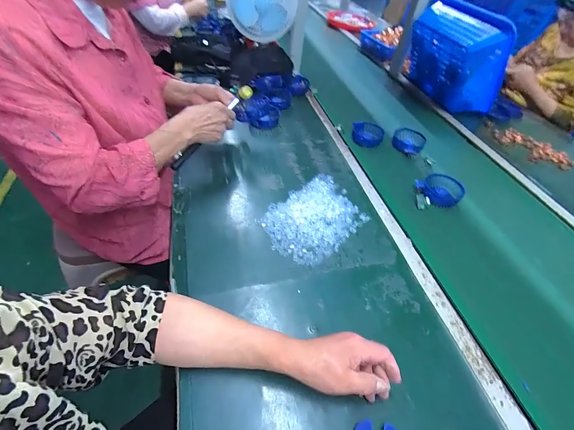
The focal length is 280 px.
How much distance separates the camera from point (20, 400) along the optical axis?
0.203m

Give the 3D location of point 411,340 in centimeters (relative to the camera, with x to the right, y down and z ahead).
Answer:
(18.4, 18.6, 42.0)

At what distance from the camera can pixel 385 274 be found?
0.506 m

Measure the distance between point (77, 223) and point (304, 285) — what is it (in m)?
0.508

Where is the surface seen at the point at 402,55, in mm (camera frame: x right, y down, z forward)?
(453, -626, 1111)

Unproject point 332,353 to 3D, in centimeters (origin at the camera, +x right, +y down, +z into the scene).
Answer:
(5.3, 16.3, 33.4)

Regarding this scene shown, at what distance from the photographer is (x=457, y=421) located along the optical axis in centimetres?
36.2

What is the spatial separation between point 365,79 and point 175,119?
3.519 feet

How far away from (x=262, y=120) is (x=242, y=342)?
1.878 ft

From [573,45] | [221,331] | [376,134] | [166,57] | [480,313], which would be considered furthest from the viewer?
[166,57]

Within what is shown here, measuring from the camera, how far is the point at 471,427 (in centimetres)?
35.9

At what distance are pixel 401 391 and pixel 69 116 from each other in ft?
2.047

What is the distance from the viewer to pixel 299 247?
52.3 centimetres

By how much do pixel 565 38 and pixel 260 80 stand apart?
1.083 m

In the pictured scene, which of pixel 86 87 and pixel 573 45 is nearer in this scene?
pixel 86 87

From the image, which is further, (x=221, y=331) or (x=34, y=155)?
(x=34, y=155)

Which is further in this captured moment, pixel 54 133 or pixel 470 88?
pixel 470 88

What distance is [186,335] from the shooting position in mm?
355

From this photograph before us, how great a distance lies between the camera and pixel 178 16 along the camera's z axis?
116.0 cm

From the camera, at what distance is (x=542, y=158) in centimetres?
81.4

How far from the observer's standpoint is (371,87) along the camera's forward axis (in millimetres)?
1306

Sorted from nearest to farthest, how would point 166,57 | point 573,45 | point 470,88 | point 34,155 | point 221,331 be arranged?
point 221,331, point 34,155, point 470,88, point 573,45, point 166,57

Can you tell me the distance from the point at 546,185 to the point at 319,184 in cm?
60.5
